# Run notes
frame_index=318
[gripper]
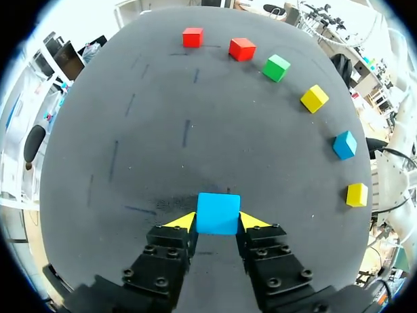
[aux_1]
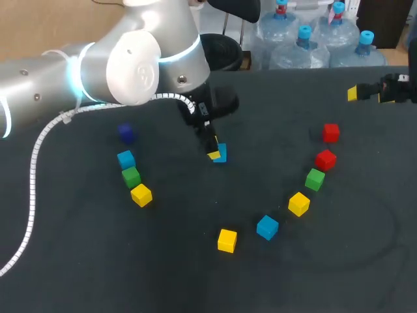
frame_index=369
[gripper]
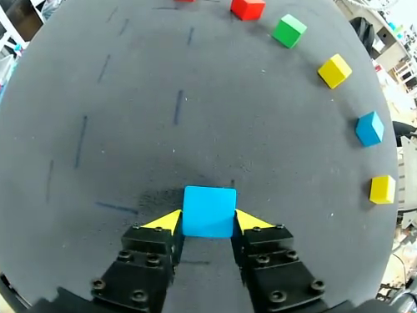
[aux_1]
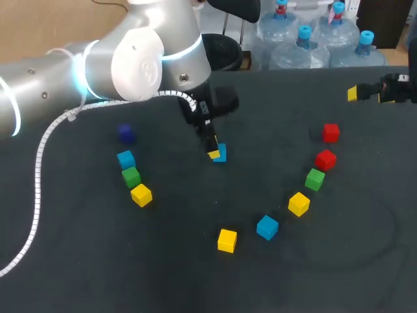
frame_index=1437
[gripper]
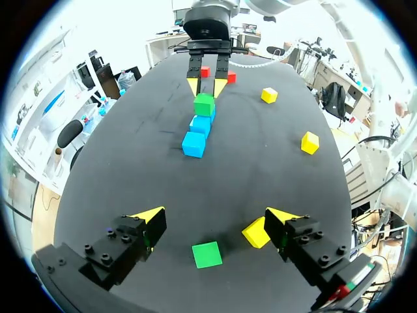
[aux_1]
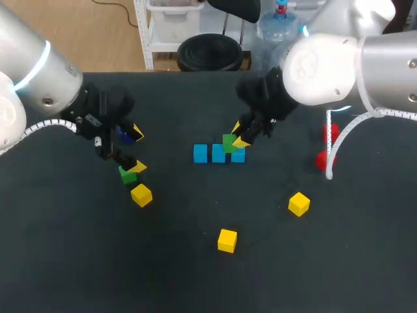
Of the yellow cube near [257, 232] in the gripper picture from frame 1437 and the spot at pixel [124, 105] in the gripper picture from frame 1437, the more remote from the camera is the spot at pixel [124, 105] in the gripper picture from frame 1437.
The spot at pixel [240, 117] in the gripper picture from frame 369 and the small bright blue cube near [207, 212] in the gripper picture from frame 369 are 8.5 cm apart.
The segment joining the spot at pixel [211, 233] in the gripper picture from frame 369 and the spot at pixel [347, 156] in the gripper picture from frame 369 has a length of 17.4 cm.
